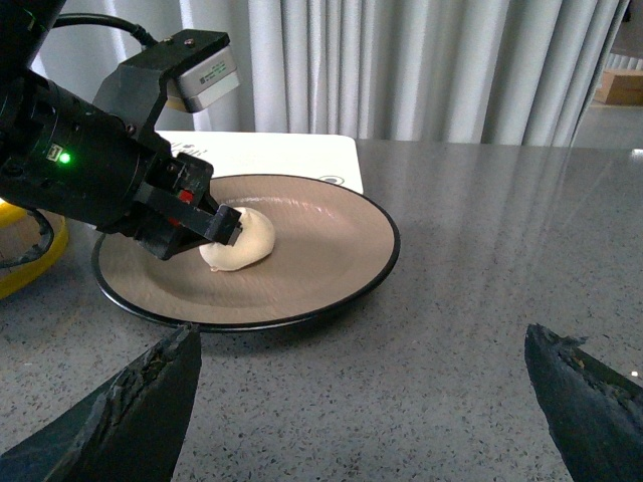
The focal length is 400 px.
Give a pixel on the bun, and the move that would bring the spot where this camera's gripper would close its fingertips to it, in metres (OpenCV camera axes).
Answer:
(242, 240), offset (-0.064, -0.026, 0.184)

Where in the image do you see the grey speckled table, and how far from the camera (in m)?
(482, 252), 0.378 m

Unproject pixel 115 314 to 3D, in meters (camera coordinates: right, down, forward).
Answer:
(-0.151, 0.050, 0.290)

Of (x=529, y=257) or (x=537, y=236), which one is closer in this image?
(x=529, y=257)

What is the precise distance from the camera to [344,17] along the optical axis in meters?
0.600

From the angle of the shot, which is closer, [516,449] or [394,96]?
[516,449]

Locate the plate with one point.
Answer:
(332, 252)

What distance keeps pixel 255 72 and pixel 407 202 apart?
0.362m

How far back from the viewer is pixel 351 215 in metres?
0.348

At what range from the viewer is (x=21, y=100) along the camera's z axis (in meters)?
0.176

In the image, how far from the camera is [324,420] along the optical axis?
216mm

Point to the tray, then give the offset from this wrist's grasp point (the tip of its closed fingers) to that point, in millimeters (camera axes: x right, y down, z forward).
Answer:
[272,151], offset (-83, -167, 510)

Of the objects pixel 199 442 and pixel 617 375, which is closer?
pixel 617 375

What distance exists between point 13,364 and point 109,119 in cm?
16.8

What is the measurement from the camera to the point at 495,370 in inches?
9.84

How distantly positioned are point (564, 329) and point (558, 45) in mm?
530

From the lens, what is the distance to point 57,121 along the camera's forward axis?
0.616 ft

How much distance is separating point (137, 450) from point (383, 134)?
71.4 centimetres

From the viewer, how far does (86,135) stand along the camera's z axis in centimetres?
19.9

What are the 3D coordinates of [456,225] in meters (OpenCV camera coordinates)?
(0.143, -0.022, 0.426)

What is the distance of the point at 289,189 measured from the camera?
0.383 m
